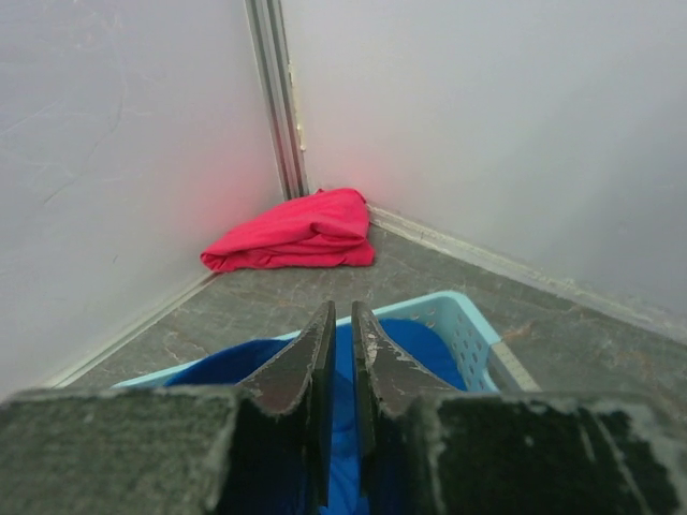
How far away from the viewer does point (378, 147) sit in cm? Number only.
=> 54
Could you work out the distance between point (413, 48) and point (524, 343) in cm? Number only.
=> 32
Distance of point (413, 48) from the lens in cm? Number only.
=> 44
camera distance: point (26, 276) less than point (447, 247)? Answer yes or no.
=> yes
